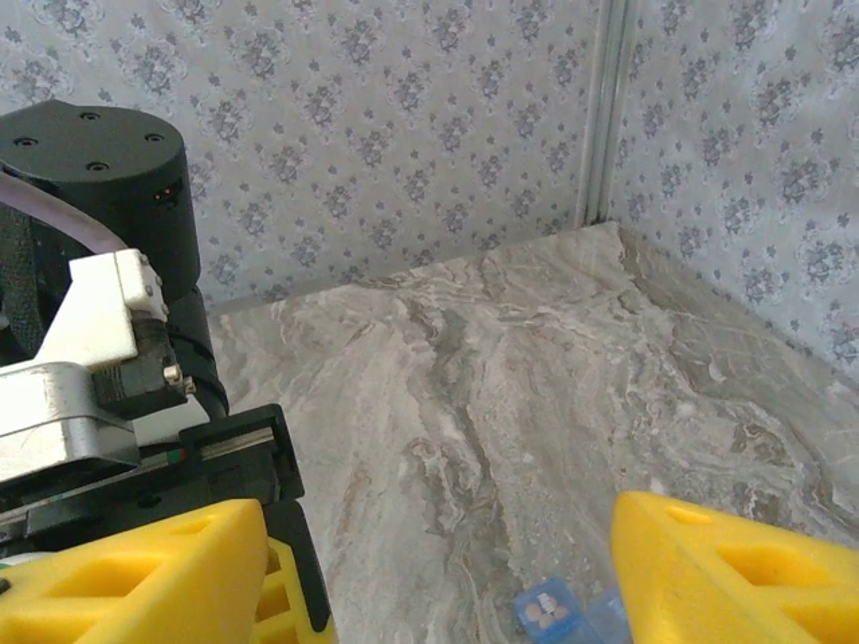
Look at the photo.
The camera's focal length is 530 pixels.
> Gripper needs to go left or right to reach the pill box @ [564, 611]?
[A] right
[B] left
[A]
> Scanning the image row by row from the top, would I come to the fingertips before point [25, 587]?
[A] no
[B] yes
[B]
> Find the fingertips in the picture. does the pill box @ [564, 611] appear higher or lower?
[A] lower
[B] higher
[A]
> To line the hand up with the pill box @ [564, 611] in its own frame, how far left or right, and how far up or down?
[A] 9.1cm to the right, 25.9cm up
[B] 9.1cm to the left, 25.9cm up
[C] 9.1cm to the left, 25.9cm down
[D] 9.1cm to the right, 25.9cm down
[D]
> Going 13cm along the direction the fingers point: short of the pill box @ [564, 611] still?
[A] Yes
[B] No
[A]
